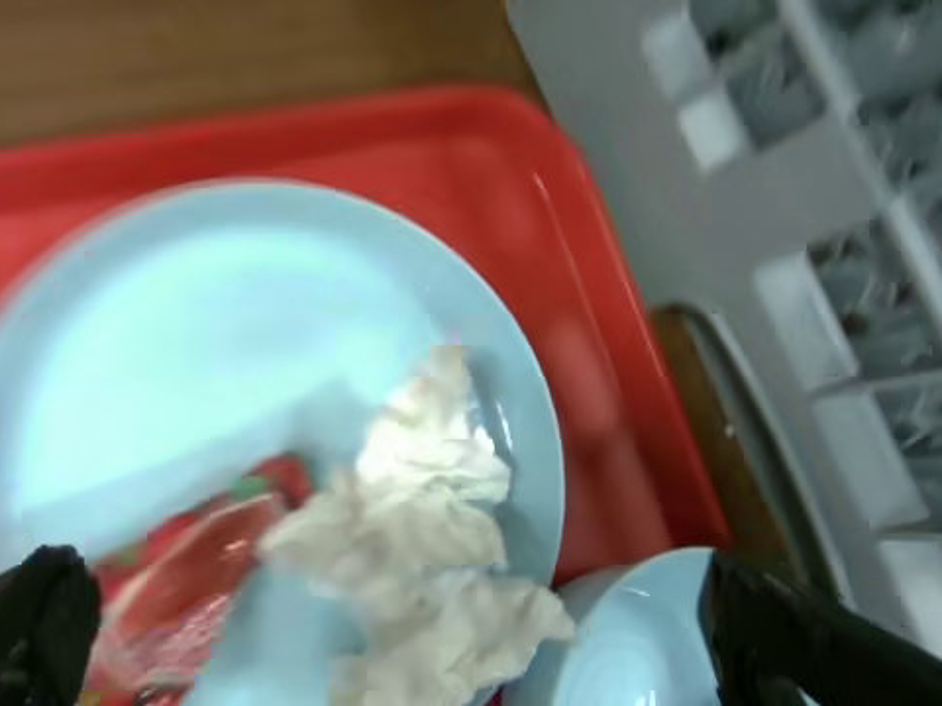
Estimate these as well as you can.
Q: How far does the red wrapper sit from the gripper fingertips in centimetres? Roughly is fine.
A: 10
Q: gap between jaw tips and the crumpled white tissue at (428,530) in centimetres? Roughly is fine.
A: 10
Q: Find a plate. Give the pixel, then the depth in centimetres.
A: (205,353), 21 cm
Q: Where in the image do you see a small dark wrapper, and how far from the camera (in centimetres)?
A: not visible
